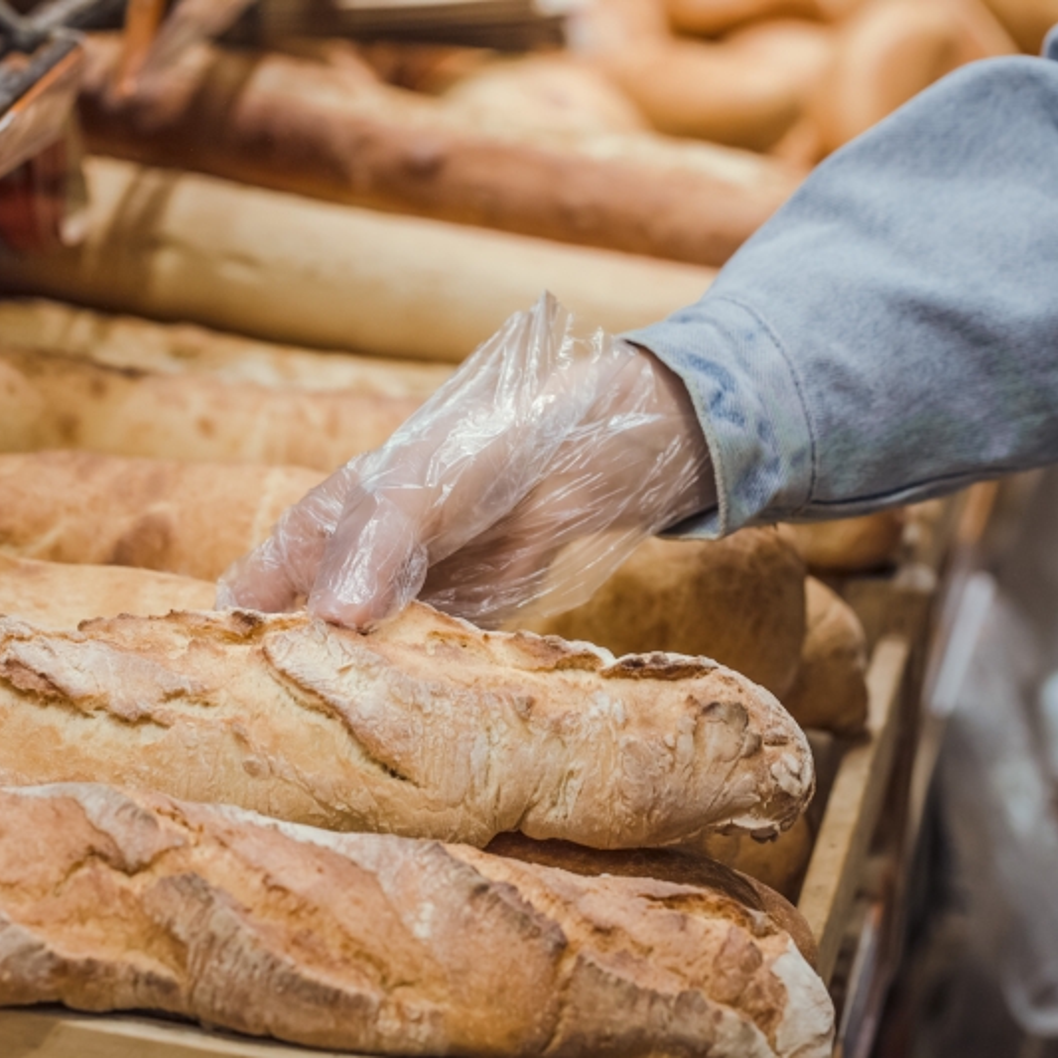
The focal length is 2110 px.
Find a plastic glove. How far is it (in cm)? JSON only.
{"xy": [493, 489], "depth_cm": 79.0}
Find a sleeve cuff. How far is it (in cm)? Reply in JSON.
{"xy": [739, 413], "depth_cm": 82.4}
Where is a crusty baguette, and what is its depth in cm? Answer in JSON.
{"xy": [288, 717], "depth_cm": 69.2}
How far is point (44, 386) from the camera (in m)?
0.973
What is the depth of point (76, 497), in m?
0.872
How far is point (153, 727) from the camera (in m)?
0.691
